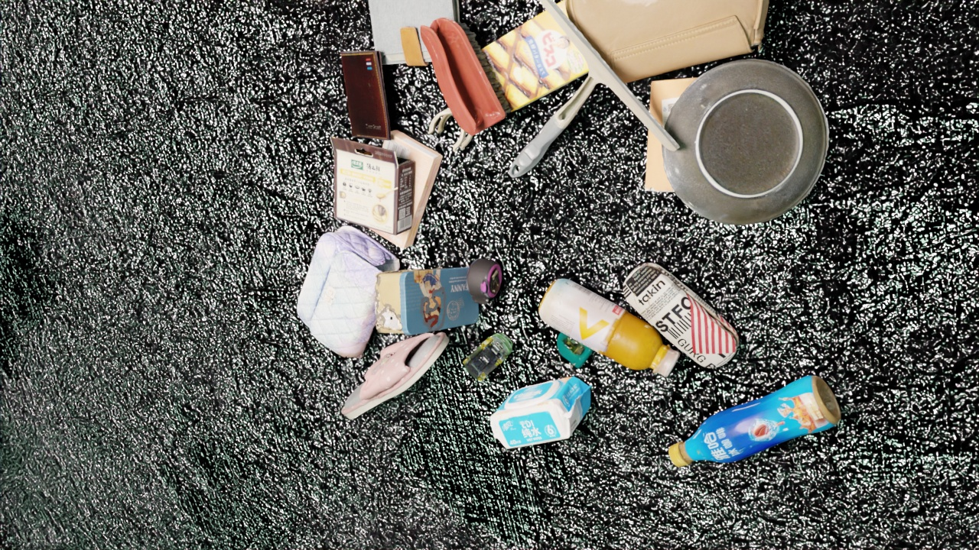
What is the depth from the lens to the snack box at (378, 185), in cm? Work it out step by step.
Edges: (371, 145), (372, 228)
Actual size parallel to the image plane: about 12.0 cm
Size in the image = sqrt((372 - 371)^2 + (228 - 145)^2) = 83 px
Focal length: about 700 px
Depth = focal length * actual size / size in the image = 700 * 12.0 / 83 = 101.2 cm
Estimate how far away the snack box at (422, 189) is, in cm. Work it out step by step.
Edges: (416, 140), (382, 237)
Actual size parallel to the image plane: about 15.2 cm
Size in the image = sqrt((416 - 382)^2 + (237 - 140)^2) = 103 px
Depth = focal length * actual size / size in the image = 700 * 15.2 / 103 = 103.3 cm
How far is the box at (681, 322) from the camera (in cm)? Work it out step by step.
Edges: (631, 271), (731, 359)
Actual size parallel to the image plane: about 16.8 cm
Size in the image = sqrt((731 - 631)^2 + (359 - 271)^2) = 133 px
Depth = focal length * actual size / size in the image = 700 * 16.8 / 133 = 88.4 cm
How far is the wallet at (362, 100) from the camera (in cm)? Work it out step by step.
Edges: (360, 51), (370, 138)
Actual size parallel to the image plane: about 12.4 cm
Size in the image = sqrt((370 - 360)^2 + (138 - 51)^2) = 88 px
Depth = focal length * actual size / size in the image = 700 * 12.4 / 88 = 98.6 cm
